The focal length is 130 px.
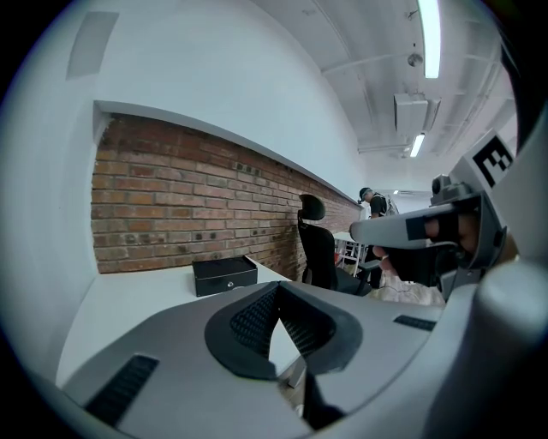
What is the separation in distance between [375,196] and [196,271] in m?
2.04

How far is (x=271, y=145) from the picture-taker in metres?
0.70

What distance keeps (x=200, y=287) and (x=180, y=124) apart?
67.0cm

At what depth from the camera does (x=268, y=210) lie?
3.076 feet

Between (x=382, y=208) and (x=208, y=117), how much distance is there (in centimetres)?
201.3

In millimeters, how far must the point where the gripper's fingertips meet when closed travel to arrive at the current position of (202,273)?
426

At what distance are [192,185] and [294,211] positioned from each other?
854mm

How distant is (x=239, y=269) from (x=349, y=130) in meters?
3.10

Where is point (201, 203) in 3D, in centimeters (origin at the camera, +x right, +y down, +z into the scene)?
(-37.2, -7.4, 60.0)

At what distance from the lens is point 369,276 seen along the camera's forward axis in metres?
1.68

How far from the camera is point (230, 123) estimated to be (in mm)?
507

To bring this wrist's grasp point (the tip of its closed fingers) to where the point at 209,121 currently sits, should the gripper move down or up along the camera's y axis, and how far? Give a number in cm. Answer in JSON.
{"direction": "up", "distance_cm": 46.4}

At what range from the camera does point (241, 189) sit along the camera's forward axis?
0.76 meters

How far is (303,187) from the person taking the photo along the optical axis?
124.8 centimetres

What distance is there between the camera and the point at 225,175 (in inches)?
26.66

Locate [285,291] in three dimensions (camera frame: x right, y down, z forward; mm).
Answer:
(8, 58, 95)

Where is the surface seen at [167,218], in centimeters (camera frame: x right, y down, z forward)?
(-48.9, -0.1, 48.7)

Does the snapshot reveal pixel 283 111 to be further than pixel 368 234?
Yes

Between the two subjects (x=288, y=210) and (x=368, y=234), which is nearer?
(x=368, y=234)

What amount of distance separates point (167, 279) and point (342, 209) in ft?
8.42

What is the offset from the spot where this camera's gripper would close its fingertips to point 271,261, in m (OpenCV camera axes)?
(-0.043, 0.287, 0.889)

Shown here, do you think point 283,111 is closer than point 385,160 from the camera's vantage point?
Yes

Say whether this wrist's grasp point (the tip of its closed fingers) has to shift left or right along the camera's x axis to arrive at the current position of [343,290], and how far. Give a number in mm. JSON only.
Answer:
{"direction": "right", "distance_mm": 546}

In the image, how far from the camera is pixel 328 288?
828 mm

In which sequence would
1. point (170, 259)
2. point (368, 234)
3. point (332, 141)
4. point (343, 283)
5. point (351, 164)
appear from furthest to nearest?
point (351, 164), point (332, 141), point (343, 283), point (170, 259), point (368, 234)

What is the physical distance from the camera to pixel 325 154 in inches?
49.73

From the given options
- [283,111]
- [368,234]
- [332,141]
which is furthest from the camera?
[332,141]
